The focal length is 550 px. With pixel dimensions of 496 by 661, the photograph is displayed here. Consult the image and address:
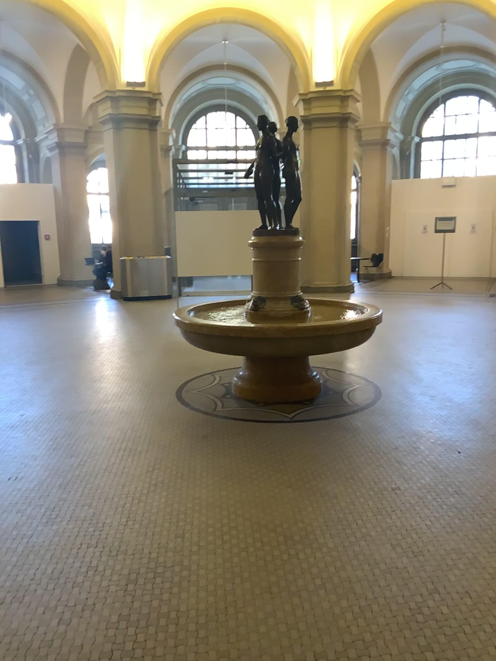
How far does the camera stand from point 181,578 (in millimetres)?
2443

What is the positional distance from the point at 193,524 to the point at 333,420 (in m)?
1.85

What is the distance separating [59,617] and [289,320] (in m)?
2.92

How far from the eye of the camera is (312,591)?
2.34 meters

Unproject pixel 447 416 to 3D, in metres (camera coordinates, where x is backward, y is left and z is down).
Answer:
(-4.41, -1.61, 0.74)

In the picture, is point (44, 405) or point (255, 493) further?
point (44, 405)

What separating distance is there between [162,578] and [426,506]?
149 centimetres

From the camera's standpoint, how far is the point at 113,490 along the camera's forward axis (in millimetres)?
3281

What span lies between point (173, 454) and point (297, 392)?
154cm

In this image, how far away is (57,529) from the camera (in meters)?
2.86

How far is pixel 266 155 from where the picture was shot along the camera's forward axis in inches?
194

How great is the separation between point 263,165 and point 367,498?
307 centimetres

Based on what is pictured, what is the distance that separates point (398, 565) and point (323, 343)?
7.05ft

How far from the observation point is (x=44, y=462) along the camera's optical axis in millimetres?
3695

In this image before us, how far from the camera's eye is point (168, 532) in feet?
9.26

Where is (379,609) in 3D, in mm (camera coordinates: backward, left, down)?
(-2227, -540, 1163)

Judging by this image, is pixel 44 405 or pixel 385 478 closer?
pixel 385 478

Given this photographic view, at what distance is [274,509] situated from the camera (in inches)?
120

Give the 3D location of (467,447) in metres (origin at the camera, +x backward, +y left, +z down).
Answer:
(-3.81, -1.53, 0.86)

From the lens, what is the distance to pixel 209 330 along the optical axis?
457 cm
